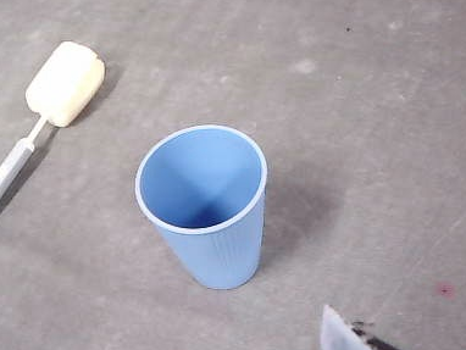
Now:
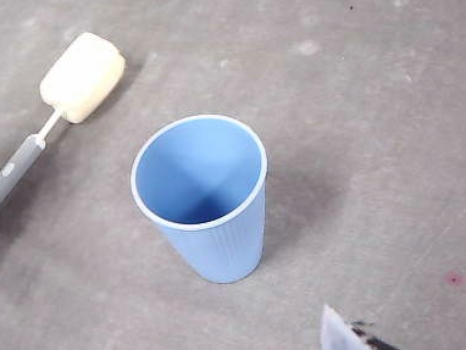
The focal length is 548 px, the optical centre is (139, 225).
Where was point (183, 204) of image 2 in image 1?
[185, 210]
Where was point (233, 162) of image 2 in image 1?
[233, 172]
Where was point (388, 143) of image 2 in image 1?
[382, 158]
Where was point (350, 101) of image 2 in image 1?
[346, 118]
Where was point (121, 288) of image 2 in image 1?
[120, 293]
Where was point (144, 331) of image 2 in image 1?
[143, 335]
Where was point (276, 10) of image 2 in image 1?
[275, 30]
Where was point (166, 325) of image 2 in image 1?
[164, 329]
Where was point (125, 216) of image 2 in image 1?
[125, 223]
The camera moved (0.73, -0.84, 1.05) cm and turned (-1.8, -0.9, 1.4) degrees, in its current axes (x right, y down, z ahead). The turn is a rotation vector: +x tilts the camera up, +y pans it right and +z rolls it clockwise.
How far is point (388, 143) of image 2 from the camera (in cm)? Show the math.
In image 1: (382, 158)
Lens distortion: small
Corrected for the turn = (382, 158) rotated by (1.8, 0.9, -1.4) degrees = (392, 134)
Parallax in y = 134 − 143 = -9 px, too small to triangulate
Depth ≈ 42.2 cm
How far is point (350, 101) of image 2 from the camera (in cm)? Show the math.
In image 1: (346, 118)
Lens distortion: small
Corrected for the turn = (346, 118) rotated by (1.8, 0.9, -1.4) degrees = (354, 94)
Parallax in y = 94 − 101 = -7 px, too small to triangulate
Depth ≈ 45.1 cm
